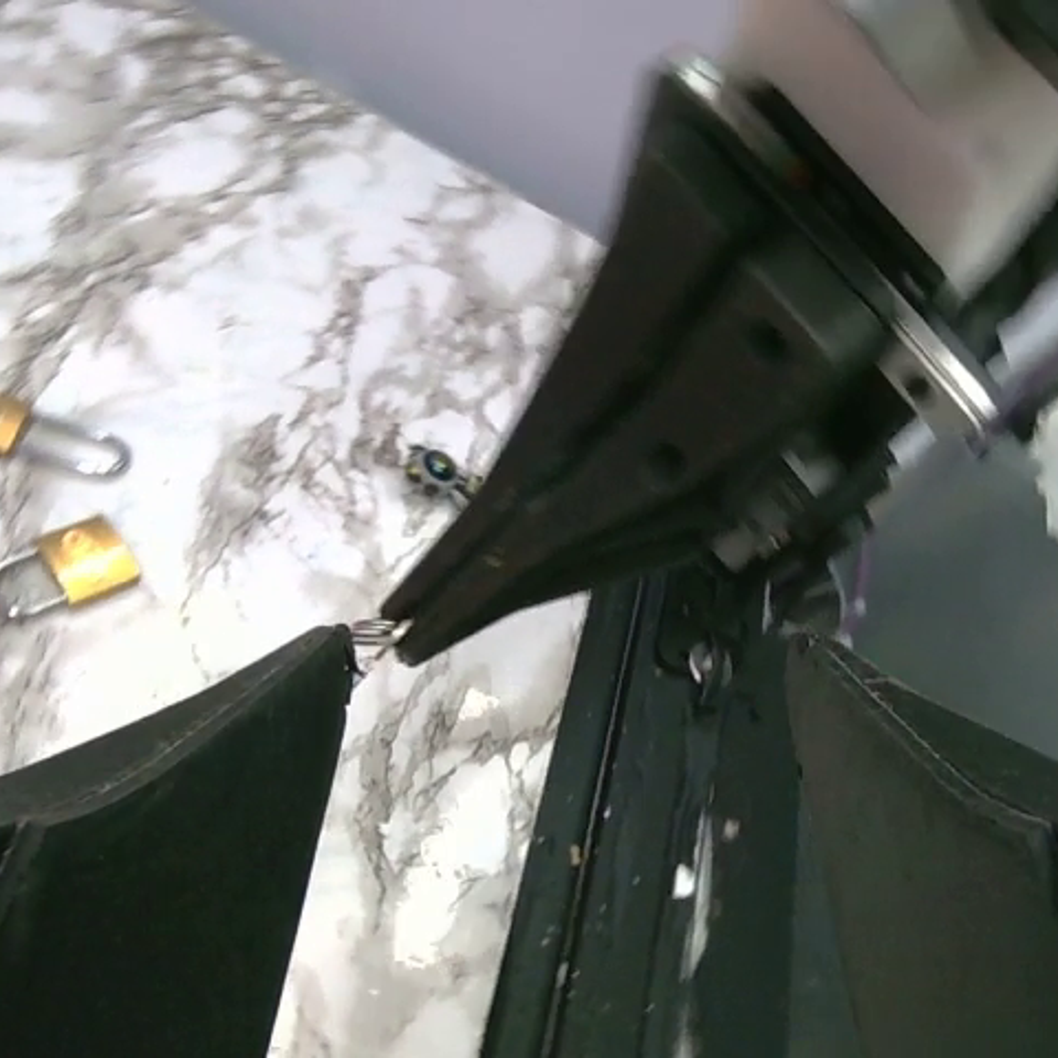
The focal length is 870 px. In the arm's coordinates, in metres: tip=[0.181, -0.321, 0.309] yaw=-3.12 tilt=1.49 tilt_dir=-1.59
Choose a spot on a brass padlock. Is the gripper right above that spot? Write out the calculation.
Brass padlock: pixel (84, 556)
Spot straight below the gripper: (293, 934)
Offset right in the image: about -0.124 m
Offset up in the image: about 0.147 m
Image right, in the arm's axes = (cos(yaw), sin(yaw)) = (cos(-3.12), sin(-3.12)) = (-1.000, -0.022)
Image up, in the arm's axes = (-sin(yaw), cos(yaw)) = (0.022, -1.000)
Move = offset right * image right + offset up * image up = -0.124 * (-1.000, -0.022) + 0.147 * (0.022, -1.000) = (0.127, -0.144) m
Target = tip + move = (0.181, -0.321) + (0.127, -0.144) = (0.308, -0.465) m
Distance to move = sqrt(0.127^2 + (-0.144)^2) = 0.192 m
Lined up (within 0.02 m)? 0.192 >= 0.02, so no
